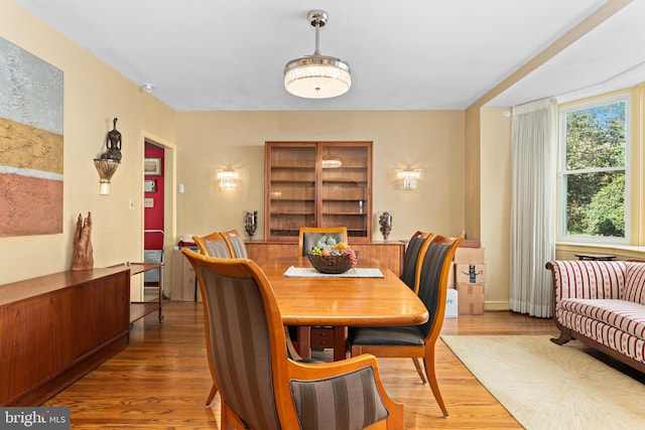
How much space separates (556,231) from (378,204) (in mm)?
2132

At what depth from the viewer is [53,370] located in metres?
2.40

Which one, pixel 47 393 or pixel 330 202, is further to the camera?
pixel 330 202

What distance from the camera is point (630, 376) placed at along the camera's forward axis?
280 centimetres

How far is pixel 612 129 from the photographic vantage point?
13.5ft

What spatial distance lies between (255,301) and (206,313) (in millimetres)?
411

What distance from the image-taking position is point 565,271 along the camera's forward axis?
350 cm

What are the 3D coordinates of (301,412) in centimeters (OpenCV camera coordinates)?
(-6, 55, 109)

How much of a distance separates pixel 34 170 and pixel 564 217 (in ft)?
16.9

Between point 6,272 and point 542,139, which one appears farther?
point 542,139

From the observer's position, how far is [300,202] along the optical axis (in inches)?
201

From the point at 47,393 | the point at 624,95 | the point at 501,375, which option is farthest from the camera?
the point at 624,95

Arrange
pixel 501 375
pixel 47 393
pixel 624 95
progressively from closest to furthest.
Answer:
pixel 47 393 → pixel 501 375 → pixel 624 95

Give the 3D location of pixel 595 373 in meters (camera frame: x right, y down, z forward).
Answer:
(1.98, 1.15, 2.85)

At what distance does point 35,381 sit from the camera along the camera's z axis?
2.25 meters

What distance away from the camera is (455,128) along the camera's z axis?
17.4ft

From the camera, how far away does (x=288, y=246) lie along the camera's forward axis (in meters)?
4.86

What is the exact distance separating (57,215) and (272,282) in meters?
1.98

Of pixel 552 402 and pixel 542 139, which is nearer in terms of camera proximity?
pixel 552 402

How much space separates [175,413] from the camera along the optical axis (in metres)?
2.25

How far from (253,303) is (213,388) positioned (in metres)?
1.57

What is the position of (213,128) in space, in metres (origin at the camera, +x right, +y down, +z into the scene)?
(-1.50, -1.19, 5.38)

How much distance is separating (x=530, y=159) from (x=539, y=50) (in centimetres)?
149
